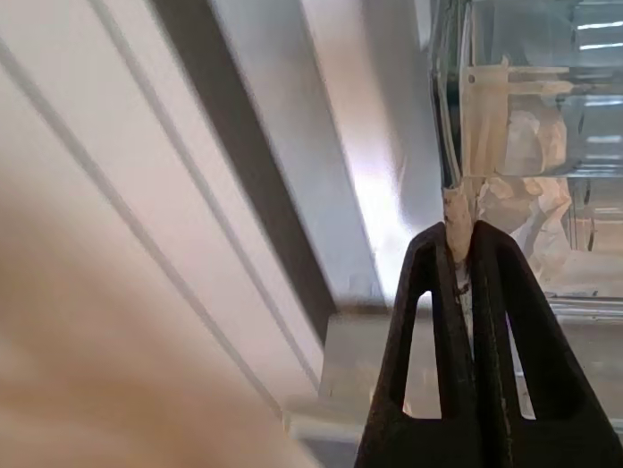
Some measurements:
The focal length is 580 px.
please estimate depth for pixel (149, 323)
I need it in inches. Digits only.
16.0
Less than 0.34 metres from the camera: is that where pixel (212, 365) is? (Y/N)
N
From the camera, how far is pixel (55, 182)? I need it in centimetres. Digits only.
29.6
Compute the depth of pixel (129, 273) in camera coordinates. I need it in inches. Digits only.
14.0
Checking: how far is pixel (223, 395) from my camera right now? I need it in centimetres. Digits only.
49.6
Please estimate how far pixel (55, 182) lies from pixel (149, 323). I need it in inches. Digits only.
5.4
